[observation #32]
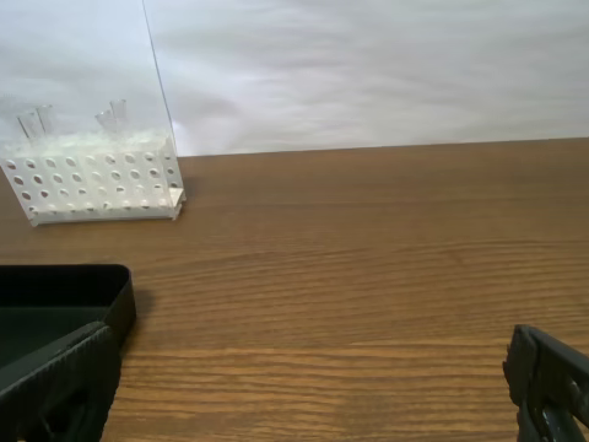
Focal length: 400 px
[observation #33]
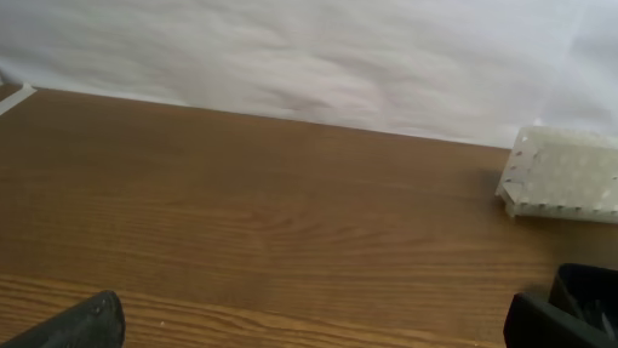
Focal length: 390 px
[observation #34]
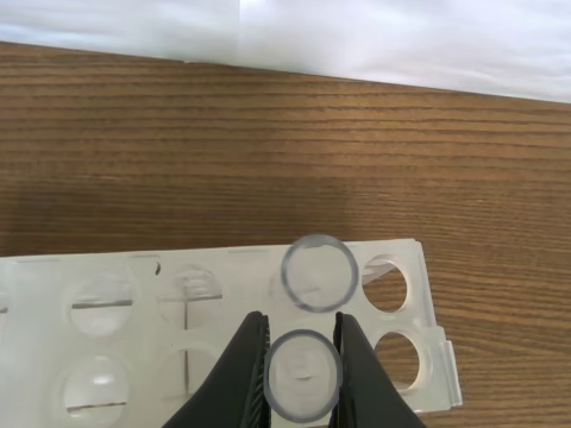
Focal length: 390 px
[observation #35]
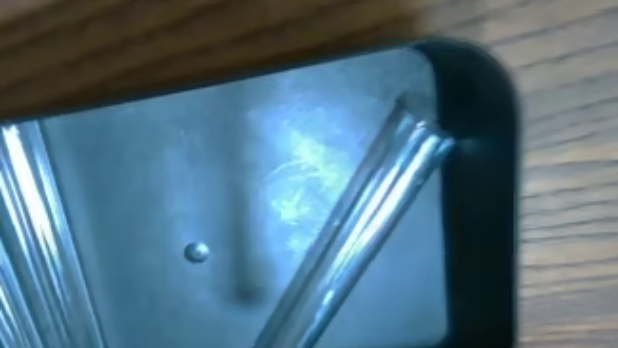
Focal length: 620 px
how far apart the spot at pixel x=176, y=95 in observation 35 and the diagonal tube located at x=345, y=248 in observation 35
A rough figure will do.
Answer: 7 centimetres
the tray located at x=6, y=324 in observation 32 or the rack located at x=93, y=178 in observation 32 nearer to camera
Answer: The tray
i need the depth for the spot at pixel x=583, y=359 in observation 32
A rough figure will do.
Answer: 8 centimetres
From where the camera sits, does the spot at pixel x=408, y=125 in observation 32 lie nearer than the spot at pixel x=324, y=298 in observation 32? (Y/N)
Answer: N
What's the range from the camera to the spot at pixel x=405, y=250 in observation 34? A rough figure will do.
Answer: 14 centimetres
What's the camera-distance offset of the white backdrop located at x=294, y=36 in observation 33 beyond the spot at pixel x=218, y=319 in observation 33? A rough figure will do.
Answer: 28 centimetres
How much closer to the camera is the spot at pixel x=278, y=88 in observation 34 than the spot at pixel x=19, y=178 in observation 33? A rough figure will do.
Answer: 18 centimetres
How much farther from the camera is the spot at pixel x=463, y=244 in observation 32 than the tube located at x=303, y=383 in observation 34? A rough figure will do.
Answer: 33 centimetres
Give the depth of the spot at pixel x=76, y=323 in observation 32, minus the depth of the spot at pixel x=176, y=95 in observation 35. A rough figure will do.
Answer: 16 centimetres
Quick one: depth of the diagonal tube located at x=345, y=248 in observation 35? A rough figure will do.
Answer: 20 centimetres
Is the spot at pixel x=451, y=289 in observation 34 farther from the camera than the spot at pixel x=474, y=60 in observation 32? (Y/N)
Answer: N
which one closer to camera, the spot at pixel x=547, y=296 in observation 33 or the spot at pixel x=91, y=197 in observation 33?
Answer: The spot at pixel x=547, y=296 in observation 33
